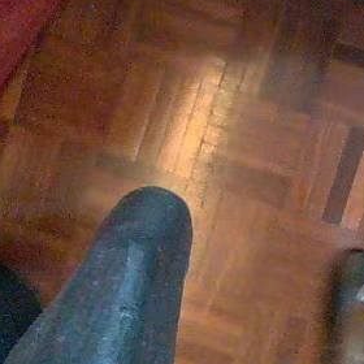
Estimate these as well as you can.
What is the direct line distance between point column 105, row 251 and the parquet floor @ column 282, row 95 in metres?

I get 0.606 metres.

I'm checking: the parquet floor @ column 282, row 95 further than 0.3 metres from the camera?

yes

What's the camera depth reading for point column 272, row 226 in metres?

Roughly 0.656 metres from the viewpoint.

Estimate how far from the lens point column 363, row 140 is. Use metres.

The depth is 0.629 metres.

